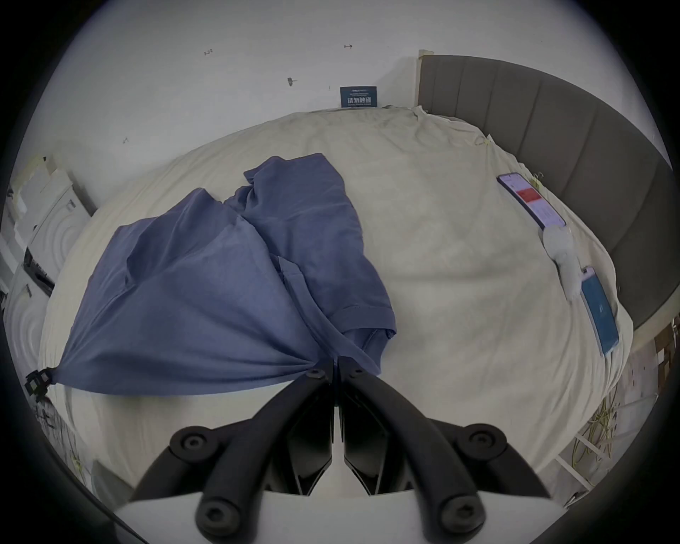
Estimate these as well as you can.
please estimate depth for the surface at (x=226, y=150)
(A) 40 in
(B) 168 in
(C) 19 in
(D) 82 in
(C) 19 in
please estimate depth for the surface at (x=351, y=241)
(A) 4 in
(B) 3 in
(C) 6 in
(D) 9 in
(D) 9 in
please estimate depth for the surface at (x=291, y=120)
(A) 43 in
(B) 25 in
(B) 25 in
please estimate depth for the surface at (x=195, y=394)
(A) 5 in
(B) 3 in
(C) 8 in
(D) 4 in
(A) 5 in
